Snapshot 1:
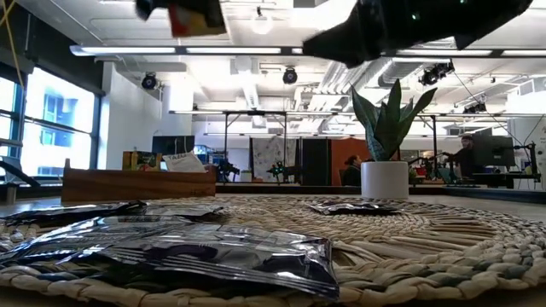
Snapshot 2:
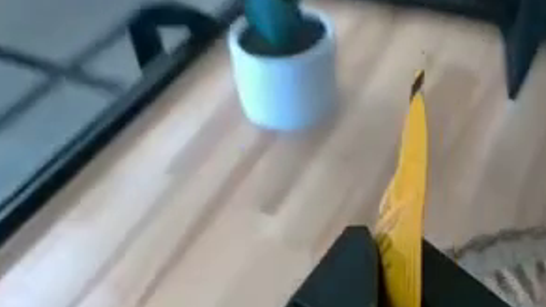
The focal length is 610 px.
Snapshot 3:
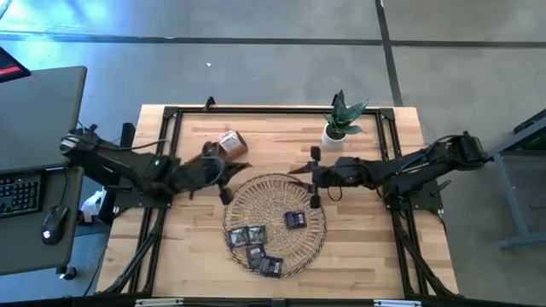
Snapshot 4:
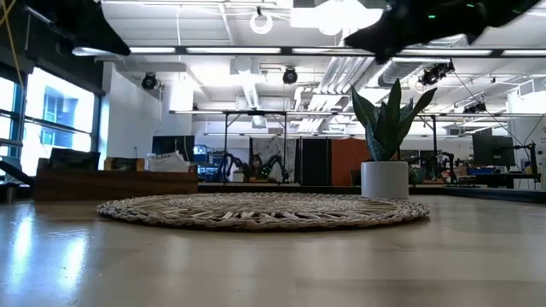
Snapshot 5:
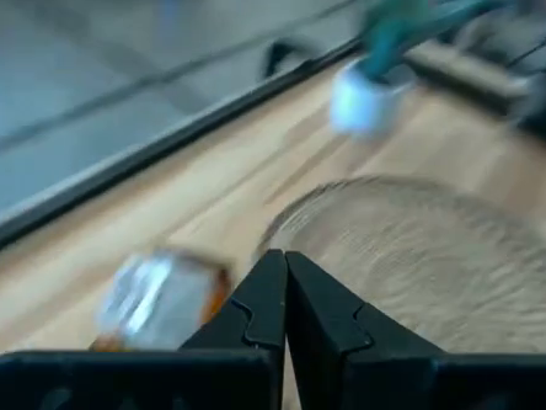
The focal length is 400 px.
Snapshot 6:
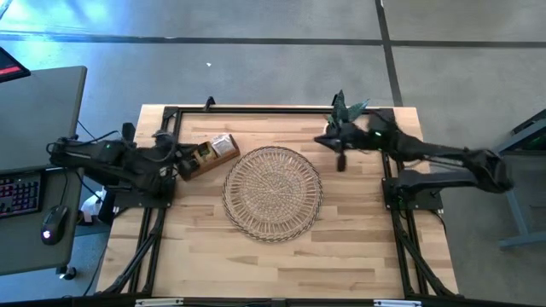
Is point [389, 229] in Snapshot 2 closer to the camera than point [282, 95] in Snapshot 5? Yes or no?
yes
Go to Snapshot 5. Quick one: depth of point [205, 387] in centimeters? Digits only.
3.5
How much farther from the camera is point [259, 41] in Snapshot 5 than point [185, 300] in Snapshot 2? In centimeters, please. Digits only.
221.7
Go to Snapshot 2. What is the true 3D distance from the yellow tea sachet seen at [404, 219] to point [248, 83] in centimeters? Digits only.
46.6
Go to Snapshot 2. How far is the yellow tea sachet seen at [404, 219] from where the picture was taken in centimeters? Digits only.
9.0
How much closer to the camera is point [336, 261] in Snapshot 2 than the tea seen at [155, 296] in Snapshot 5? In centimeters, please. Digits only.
19.0
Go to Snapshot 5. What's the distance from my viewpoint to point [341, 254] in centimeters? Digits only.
42.3
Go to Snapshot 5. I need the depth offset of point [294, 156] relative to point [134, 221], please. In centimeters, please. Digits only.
11.0
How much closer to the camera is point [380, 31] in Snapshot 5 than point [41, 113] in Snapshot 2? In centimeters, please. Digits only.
162.2
